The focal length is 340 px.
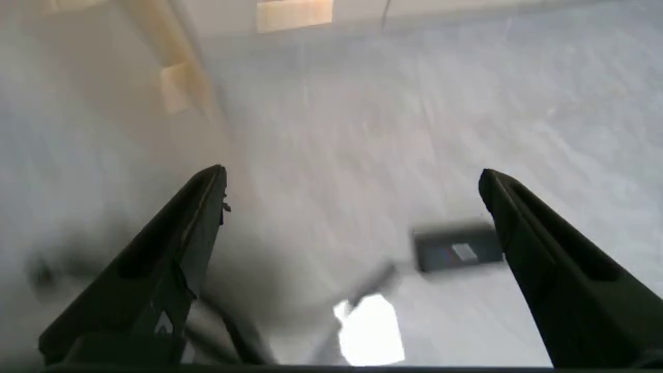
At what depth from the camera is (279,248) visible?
0.779 meters

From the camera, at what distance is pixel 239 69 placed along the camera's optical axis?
83.4 centimetres

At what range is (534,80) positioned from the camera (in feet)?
2.841

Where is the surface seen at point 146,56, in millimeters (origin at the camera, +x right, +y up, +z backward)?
(-441, 309, -812)

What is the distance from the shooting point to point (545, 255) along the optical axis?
3.77 inches

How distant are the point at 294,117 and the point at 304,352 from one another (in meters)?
0.542

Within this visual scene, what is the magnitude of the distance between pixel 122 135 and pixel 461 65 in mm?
848

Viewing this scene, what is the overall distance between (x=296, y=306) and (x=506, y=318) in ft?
1.547

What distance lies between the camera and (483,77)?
33.99 inches

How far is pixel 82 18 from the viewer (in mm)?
721

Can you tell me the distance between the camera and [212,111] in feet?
2.680

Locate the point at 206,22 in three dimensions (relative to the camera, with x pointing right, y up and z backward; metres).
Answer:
(-0.234, 0.309, -0.642)

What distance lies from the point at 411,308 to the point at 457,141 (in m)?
0.412

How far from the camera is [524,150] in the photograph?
0.832 metres

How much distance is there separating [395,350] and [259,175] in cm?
50.0

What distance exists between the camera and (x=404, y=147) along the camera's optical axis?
82.7 centimetres

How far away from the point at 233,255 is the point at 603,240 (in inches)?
34.08

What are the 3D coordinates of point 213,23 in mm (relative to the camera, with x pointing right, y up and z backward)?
(-223, 311, -650)
